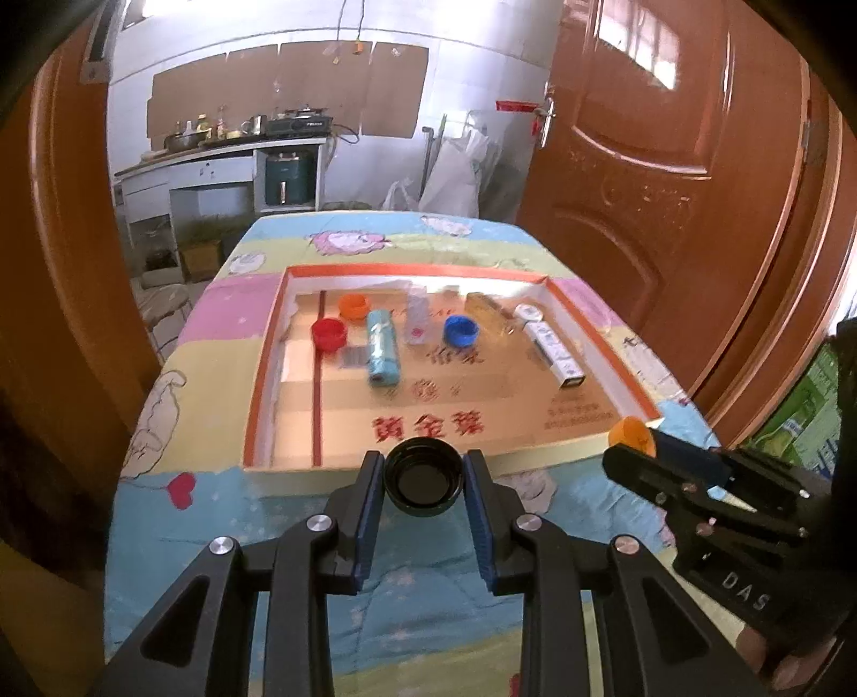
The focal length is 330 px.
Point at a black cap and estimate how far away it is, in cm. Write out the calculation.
Location: (422, 476)
Edge pixels: (423, 437), (423, 517)
Apparent size = 517 - 437 = 80 px
True size ~ 3.1 cm
Depth = focal length * true size / apparent size = 330 * 3.1 / 80 = 12.8 cm
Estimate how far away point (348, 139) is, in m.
1.535
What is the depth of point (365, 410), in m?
0.223
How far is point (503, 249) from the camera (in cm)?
51.8
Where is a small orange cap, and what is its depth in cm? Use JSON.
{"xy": [354, 305], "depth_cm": 30.6}
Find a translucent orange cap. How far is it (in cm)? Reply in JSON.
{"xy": [632, 431], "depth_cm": 14.4}
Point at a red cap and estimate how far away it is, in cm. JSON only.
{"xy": [328, 333], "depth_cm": 26.0}
